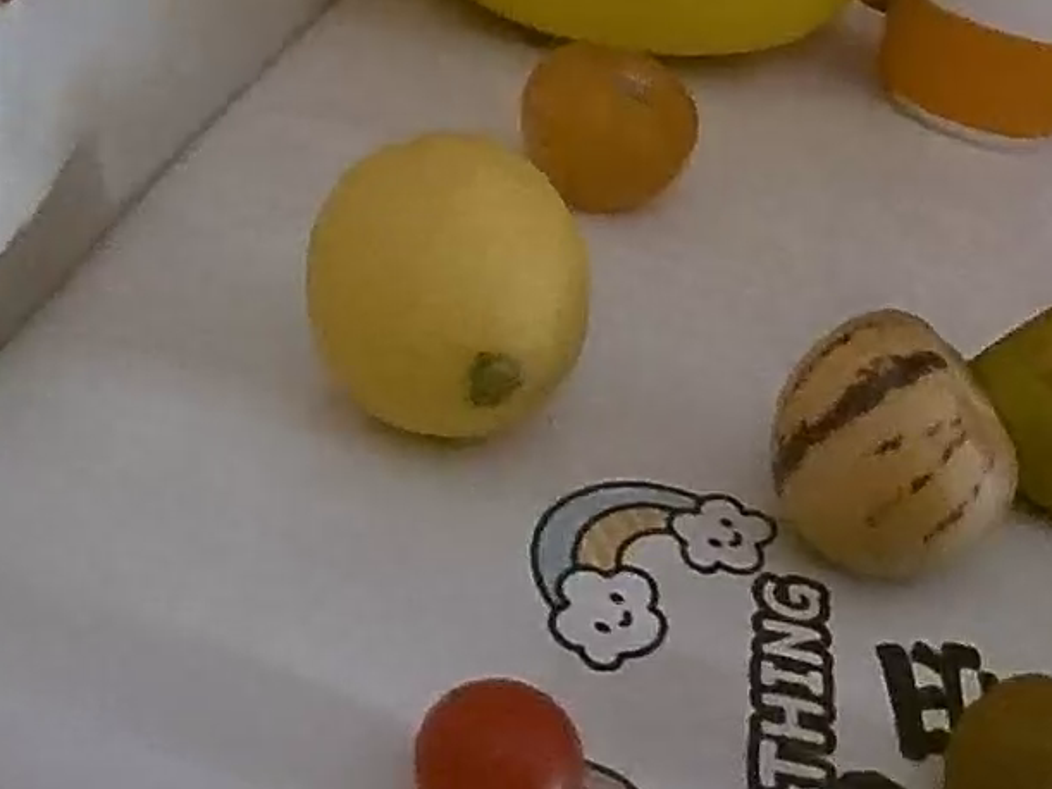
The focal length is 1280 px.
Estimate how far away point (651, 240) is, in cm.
32.6
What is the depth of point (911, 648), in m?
0.216
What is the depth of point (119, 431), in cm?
24.0
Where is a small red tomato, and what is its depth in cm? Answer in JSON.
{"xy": [496, 750], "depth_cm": 16.7}
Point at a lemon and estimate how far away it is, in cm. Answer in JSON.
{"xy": [448, 260], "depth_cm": 21.8}
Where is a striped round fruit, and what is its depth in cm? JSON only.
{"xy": [889, 453], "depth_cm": 20.5}
